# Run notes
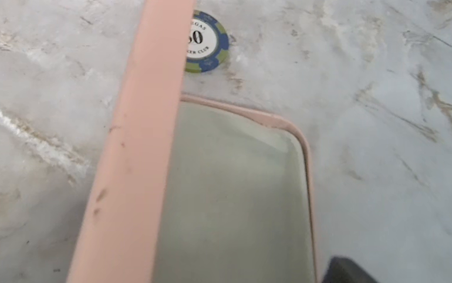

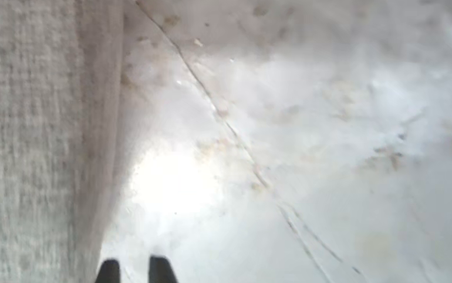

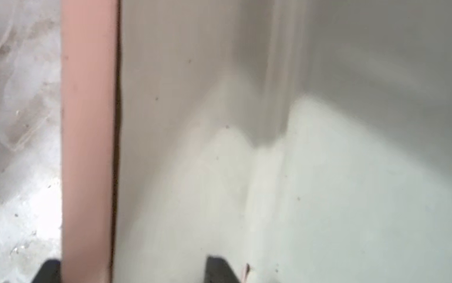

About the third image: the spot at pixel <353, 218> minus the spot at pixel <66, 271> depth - 6.2 cm
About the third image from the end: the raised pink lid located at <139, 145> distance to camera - 8.7 cm
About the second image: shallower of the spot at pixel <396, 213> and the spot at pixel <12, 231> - the spot at pixel <12, 231>
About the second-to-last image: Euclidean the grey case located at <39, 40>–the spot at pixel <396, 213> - 13.9 cm
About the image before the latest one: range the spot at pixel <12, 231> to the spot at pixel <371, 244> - 12.9 cm
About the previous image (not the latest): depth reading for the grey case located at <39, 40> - 7.3 cm
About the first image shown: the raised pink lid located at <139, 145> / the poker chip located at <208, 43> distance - 13.5 cm
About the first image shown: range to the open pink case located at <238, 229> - 17.4 cm
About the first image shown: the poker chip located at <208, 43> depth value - 21.1 cm
